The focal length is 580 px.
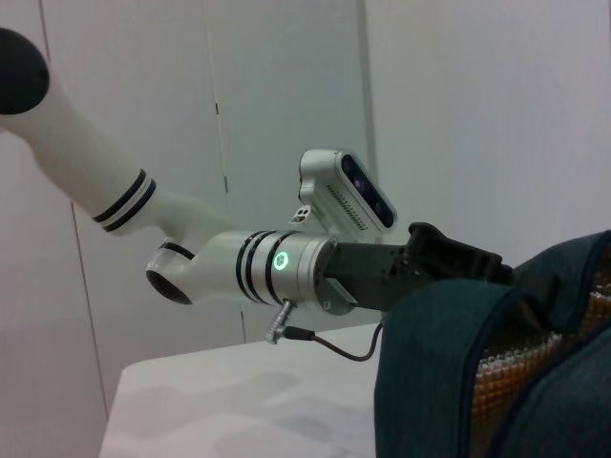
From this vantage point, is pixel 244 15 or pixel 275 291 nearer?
pixel 275 291

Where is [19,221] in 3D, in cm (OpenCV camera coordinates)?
(-72.6, -2.2, 144.9)

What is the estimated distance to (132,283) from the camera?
1494 millimetres

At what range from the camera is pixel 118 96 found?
4.699 ft

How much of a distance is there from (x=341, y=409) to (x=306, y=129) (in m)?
1.049

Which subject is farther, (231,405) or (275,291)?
(231,405)

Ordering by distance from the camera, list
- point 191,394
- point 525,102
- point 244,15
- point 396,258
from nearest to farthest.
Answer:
point 396,258 < point 191,394 < point 525,102 < point 244,15

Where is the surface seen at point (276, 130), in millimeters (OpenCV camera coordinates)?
(-90, -256, 1468)

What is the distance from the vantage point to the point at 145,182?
1.490 ft

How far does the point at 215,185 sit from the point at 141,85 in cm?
30.0

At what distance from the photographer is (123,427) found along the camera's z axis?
50.7cm

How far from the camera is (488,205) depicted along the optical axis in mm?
905

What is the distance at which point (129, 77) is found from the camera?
142.7cm

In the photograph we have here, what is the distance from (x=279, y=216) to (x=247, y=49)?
0.423m

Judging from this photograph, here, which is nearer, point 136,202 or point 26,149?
point 136,202

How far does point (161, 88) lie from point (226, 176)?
0.267 metres

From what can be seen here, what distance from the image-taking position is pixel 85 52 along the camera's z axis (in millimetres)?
1411

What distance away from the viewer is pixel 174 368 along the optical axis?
0.637 metres

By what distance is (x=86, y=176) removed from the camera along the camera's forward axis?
43.1 cm

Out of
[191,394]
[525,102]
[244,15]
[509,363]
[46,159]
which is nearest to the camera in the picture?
[509,363]

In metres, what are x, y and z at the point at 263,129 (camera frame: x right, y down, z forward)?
(-0.124, -0.258, 1.465)

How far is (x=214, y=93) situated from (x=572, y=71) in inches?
37.61

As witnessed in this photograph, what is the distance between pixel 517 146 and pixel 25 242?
1203mm
